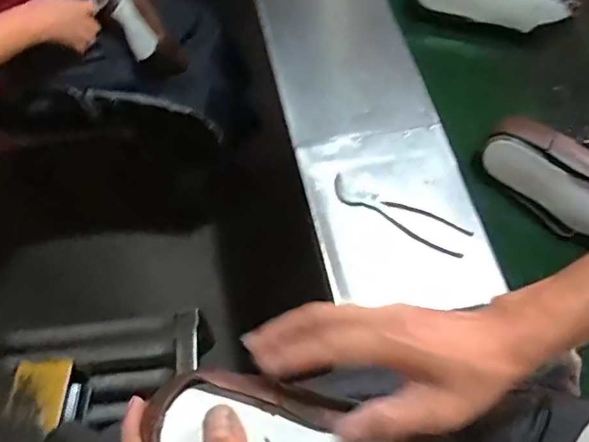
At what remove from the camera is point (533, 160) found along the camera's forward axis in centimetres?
69.0

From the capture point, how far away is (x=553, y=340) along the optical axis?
1.088 feet

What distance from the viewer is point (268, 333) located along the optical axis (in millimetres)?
362

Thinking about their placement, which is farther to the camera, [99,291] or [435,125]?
[99,291]

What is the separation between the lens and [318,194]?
2.313ft

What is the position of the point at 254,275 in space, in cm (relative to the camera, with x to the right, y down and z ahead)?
(-11.5, 15.9, 150.4)

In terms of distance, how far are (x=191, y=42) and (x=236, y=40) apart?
10.8 cm

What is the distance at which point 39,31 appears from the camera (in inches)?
34.88

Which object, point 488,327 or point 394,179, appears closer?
point 488,327

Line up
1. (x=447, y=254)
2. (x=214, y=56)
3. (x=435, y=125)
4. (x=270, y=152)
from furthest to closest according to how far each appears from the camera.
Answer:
(x=270, y=152)
(x=214, y=56)
(x=435, y=125)
(x=447, y=254)

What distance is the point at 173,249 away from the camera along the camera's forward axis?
1458mm

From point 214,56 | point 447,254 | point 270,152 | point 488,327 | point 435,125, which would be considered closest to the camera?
point 488,327

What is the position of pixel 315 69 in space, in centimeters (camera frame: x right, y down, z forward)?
(3.3, -23.6, 80.0)

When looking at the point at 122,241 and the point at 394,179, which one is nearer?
the point at 394,179

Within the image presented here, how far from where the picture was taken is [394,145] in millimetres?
754

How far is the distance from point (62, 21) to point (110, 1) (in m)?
0.13

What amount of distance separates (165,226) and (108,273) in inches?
8.09

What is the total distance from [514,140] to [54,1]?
0.79 m

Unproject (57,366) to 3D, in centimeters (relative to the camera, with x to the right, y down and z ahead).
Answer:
(-41.3, 25.4, 90.8)

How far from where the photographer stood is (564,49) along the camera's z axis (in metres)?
0.87

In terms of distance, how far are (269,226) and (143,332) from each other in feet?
1.68

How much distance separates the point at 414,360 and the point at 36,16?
0.88 metres

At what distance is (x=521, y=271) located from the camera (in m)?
0.67
